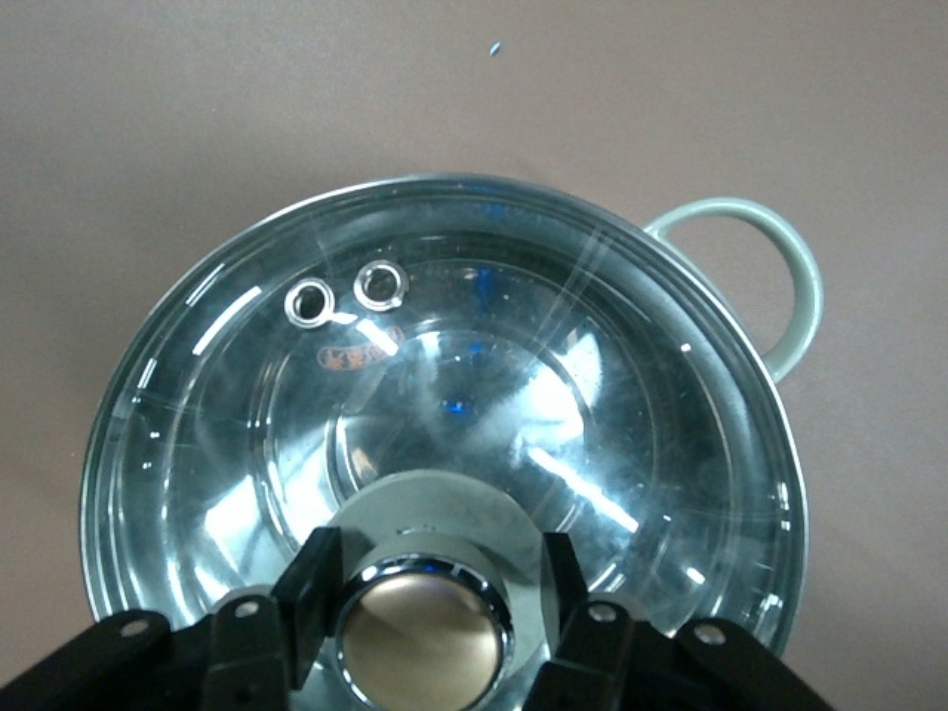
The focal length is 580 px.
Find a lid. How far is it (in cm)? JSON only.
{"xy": [485, 329], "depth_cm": 26.5}
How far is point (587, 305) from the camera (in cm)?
22.5
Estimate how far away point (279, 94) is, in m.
0.301
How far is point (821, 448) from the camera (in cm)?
32.7
